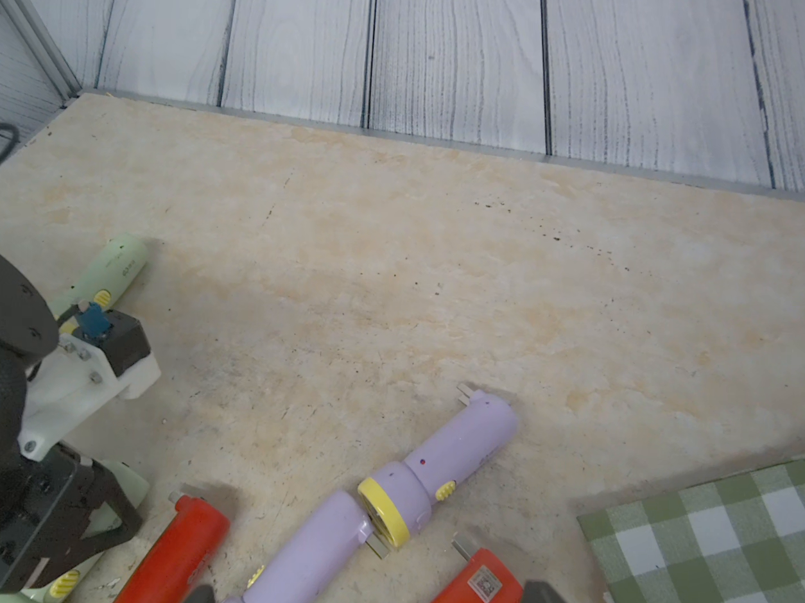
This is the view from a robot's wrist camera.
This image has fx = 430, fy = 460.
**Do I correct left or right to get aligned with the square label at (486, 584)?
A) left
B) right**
B)

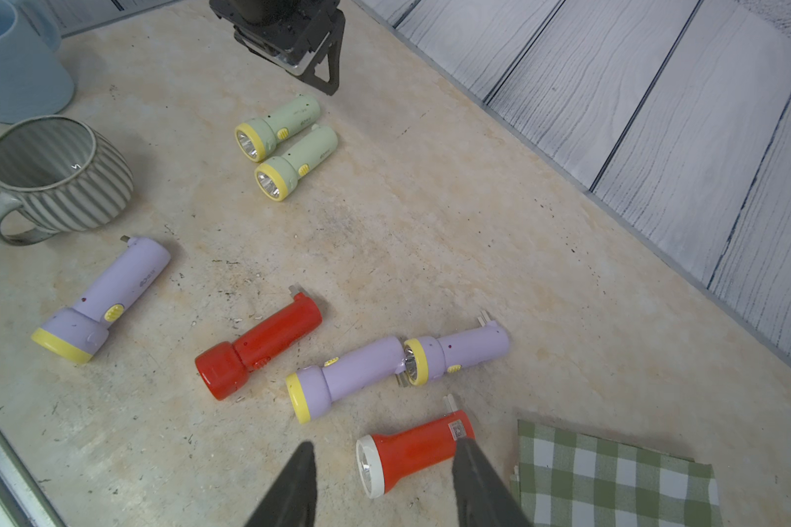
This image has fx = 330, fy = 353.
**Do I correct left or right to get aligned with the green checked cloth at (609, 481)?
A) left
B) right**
B)

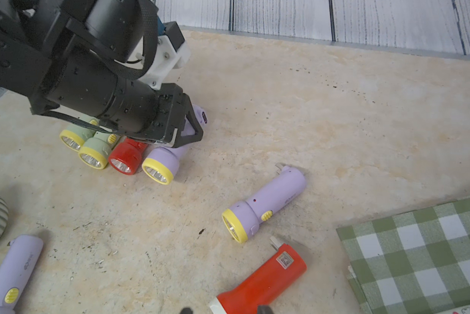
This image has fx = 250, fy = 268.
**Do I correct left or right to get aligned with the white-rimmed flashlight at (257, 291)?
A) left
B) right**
B)

